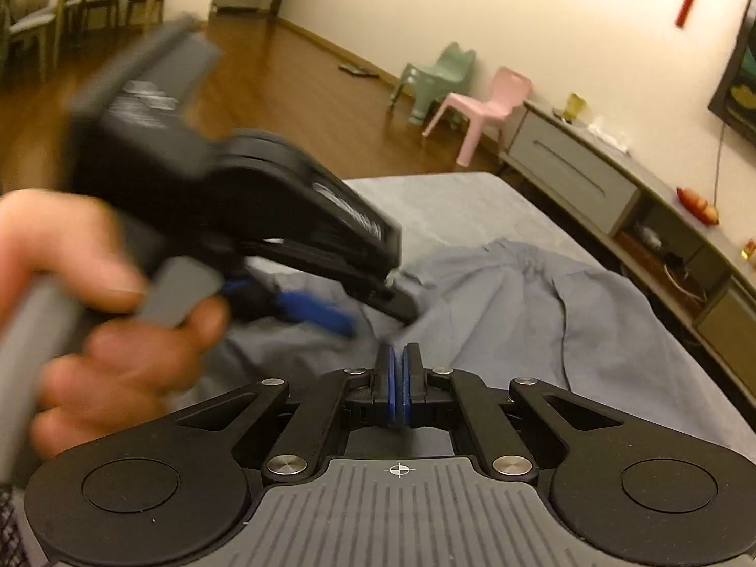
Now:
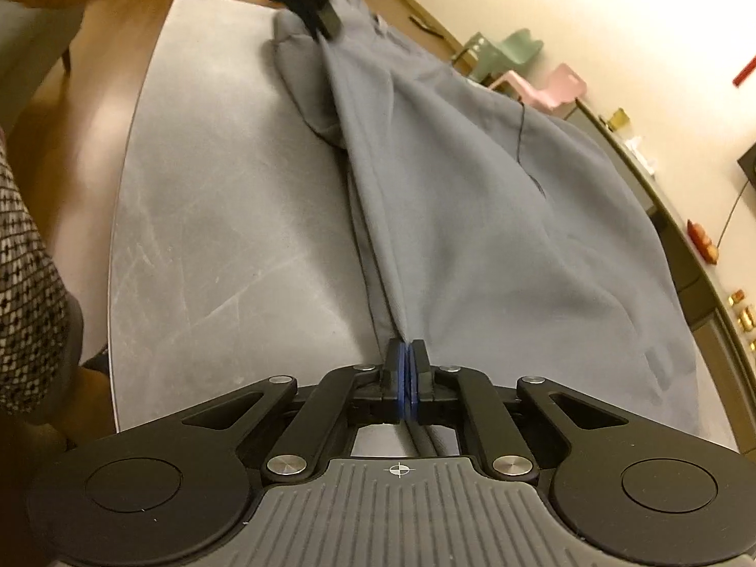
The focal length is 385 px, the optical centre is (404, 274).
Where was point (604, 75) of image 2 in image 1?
[546, 63]
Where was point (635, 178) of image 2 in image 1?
[608, 166]
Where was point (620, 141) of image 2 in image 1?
[582, 130]
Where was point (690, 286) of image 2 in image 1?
[697, 255]
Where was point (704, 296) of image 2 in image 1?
[714, 262]
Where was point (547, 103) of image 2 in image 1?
[498, 114]
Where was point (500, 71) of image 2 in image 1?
[442, 95]
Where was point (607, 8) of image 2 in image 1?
out of view
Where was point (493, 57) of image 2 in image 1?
[429, 83]
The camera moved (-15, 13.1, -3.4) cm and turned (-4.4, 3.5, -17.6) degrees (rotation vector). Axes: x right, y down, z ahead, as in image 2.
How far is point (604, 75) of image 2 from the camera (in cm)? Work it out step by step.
In image 1: (546, 63)
Lens distortion: too large to triangulate
Depth ≈ 174.1 cm
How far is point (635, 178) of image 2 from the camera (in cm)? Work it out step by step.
In image 1: (608, 166)
Lens distortion: too large to triangulate
Depth ≈ 138.1 cm
